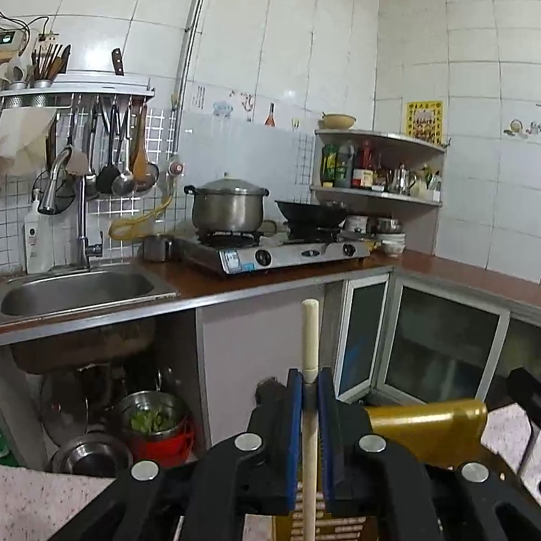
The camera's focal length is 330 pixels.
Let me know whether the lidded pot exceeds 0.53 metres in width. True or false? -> False.
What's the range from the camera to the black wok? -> It's 1.29 metres away.
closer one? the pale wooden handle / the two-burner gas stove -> The closer one is the pale wooden handle.
